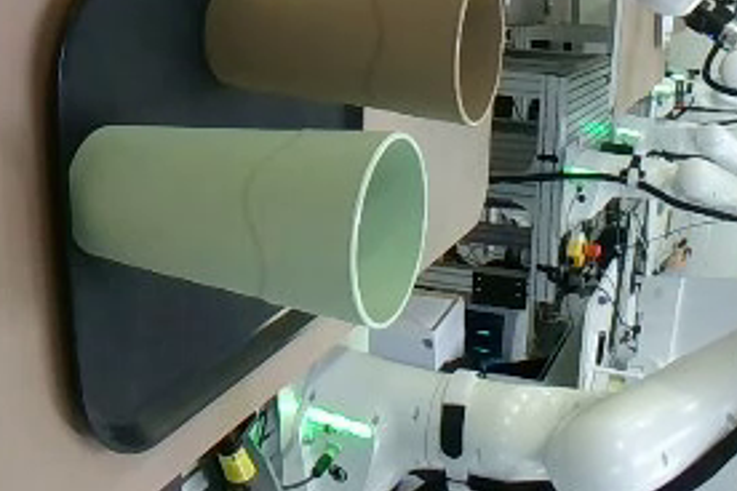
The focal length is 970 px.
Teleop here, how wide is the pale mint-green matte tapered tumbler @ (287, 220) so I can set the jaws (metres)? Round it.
Around 0.07 metres
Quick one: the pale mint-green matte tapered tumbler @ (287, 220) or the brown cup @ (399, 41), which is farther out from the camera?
The brown cup
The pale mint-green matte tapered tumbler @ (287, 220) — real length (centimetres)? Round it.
Around 17 centimetres
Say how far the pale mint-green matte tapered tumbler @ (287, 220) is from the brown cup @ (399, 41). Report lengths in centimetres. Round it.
Around 14 centimetres
